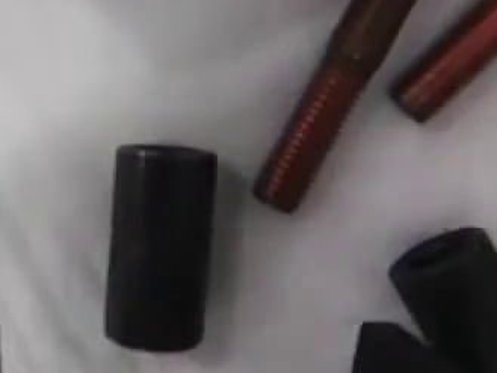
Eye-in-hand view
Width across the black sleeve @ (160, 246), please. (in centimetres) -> 1.8 centimetres
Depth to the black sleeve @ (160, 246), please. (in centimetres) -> 12.7 centimetres
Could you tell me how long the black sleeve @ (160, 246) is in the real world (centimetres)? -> 3.6 centimetres
